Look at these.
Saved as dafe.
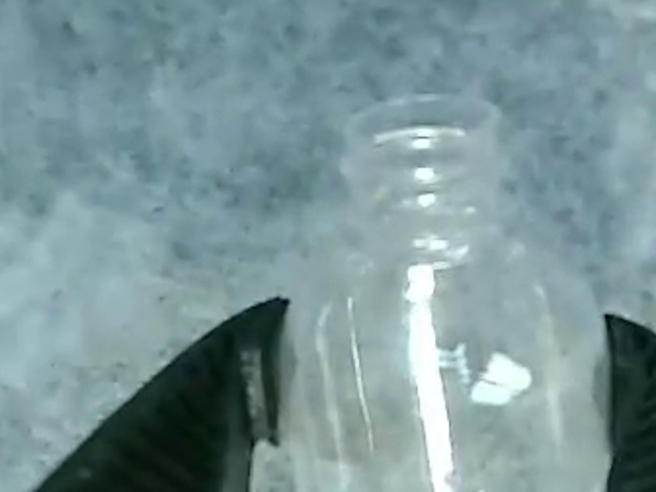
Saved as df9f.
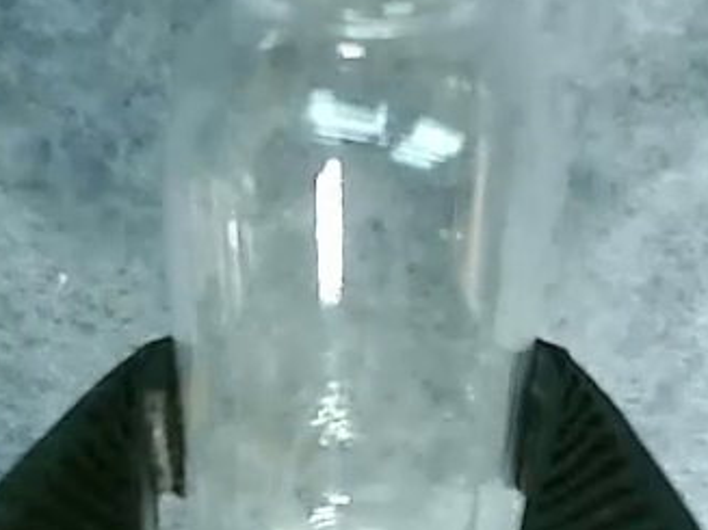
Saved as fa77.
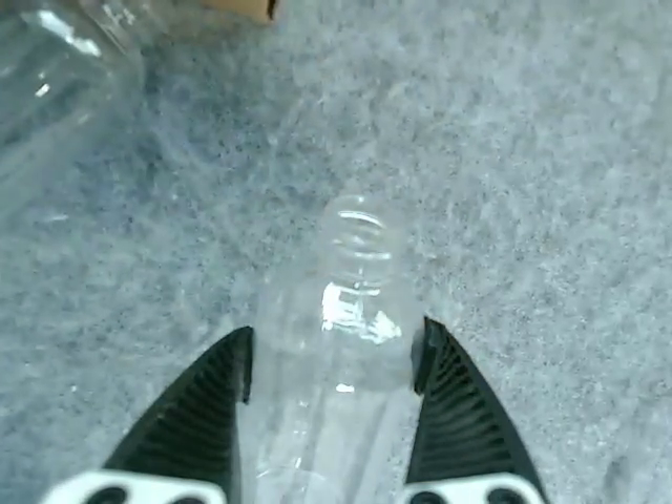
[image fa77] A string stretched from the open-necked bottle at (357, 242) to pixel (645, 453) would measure 168 mm.
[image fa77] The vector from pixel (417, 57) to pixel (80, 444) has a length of 182 mm.
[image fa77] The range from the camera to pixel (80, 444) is 164 mm.
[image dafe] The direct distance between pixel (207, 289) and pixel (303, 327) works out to 16 mm.
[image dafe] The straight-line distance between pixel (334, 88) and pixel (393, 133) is 10 mm.
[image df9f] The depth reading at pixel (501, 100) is 112 mm.
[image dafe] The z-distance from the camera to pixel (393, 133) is 114 mm.
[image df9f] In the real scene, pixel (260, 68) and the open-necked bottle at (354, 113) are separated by 12 mm, point to point.
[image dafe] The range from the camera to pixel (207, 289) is 135 mm.
